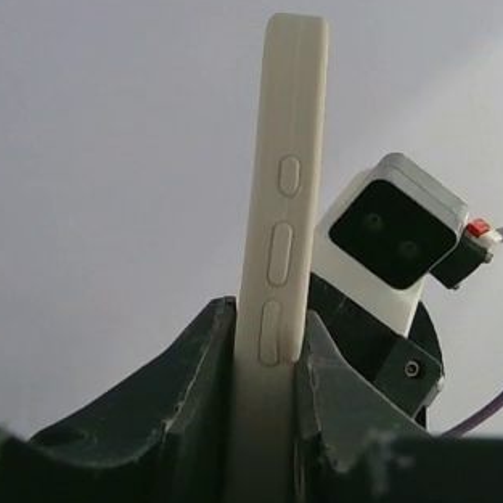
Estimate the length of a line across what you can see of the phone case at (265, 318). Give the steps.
Actual size ≈ 1.2 cm
Edge pixels: (237, 316), (304, 321)
Size in pixels = sqrt((304 - 237)^2 + (321 - 316)^2) = 67 px
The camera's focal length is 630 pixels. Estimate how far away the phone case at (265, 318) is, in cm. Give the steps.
Distance = focal length * actual size / size in pixels = 630 * 1.2 / 67 = 11.3 cm
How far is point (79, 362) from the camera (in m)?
0.807
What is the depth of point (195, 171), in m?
0.769
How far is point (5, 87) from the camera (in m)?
0.675
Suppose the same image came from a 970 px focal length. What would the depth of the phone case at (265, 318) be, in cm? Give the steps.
Distance = focal length * actual size / size in pixels = 970 * 1.2 / 67 = 17.4 cm
